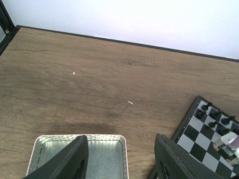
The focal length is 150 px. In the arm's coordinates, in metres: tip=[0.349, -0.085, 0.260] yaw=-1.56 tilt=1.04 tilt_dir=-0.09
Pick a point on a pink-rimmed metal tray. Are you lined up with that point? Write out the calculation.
Pink-rimmed metal tray: at (105, 136)
Spot straight below the gripper: (103, 175)
Gap right in the picture ≈ -0.001 m
Gap up in the picture ≈ 0.069 m
Picture right, in the arm's axes = (cos(yaw), sin(yaw)) = (cos(-1.56), sin(-1.56)) = (0.011, -1.000)
Picture up, in the arm's axes = (-sin(yaw), cos(yaw)) = (1.000, 0.011)
Move = gap right × picture right + gap up × picture up = -0.001 × (0.011, -1.000) + 0.069 × (1.000, 0.011) = (0.069, 0.002) m
Goal = tip + move = (0.349, -0.085) + (0.069, 0.002) = (0.418, -0.083) m
Distance to move = √(0.069² + 0.002²) = 0.069 m
Lined up (within 0.02 m)? 0.069 ≥ 0.02, so no
